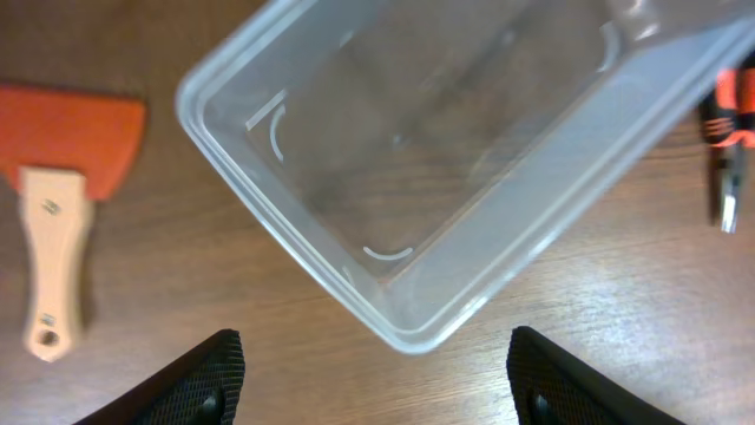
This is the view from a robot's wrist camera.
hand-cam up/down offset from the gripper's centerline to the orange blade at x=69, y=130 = Up by 1.0 centimetres.
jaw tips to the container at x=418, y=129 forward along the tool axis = 22.4 centimetres.
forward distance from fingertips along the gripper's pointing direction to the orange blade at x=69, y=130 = 18.3 centimetres.
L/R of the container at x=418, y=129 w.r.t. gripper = Right.
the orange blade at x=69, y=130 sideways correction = Left by 20.9 centimetres.
